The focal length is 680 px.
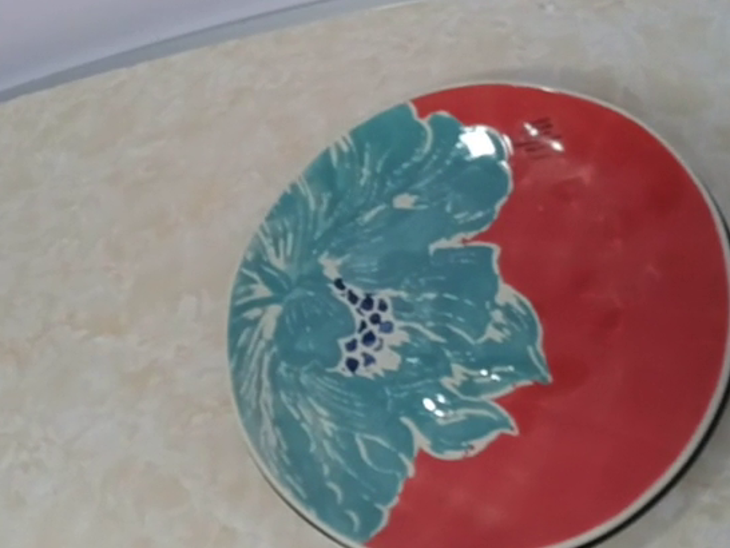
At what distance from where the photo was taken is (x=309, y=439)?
27.6cm

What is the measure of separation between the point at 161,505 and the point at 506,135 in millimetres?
242

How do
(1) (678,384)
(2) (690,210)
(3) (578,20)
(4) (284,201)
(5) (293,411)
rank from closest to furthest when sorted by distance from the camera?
(1) (678,384) < (2) (690,210) < (5) (293,411) < (4) (284,201) < (3) (578,20)

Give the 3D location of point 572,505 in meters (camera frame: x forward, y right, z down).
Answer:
(0.225, 0.073, 0.081)

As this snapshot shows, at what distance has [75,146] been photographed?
1.528 feet

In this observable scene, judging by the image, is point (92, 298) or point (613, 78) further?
point (92, 298)

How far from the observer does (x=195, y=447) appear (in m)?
0.324

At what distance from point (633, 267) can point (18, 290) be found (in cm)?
37.2

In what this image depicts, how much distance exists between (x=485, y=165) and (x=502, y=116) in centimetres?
2.4

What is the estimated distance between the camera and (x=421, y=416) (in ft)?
0.890

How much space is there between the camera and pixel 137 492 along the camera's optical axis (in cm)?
32.4

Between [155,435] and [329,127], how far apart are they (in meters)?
0.194

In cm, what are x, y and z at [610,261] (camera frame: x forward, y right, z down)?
(27.0, 10.0, -0.5)

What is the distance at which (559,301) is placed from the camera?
27.2 centimetres

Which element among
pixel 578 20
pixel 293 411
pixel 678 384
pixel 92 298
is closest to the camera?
pixel 678 384

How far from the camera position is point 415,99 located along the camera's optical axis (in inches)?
12.71

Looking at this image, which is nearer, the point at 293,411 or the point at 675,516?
the point at 675,516

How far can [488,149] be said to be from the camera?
12.26 inches

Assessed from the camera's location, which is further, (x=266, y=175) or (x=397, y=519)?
(x=266, y=175)

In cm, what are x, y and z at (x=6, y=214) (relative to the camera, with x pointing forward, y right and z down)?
(46.3, -26.1, -4.4)

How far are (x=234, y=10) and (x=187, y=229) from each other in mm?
192

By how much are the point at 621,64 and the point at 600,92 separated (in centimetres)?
2.2

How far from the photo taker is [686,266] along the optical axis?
24.8 cm
